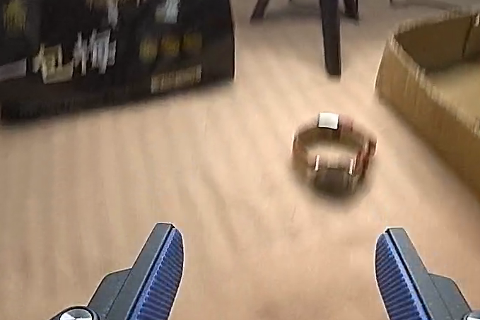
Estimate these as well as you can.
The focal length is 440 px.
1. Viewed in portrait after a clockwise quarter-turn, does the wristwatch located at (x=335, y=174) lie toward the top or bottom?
bottom
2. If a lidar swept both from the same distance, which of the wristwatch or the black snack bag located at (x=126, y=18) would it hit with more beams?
the black snack bag
